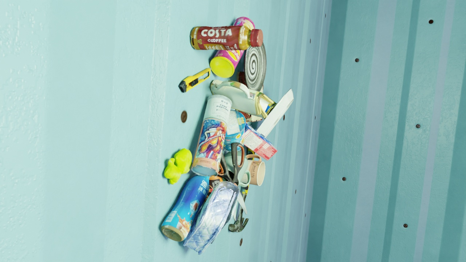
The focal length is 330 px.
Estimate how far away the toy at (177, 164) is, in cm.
81.0
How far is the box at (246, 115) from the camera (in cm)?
113.2
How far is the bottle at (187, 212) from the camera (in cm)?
84.9
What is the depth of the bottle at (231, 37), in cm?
80.8
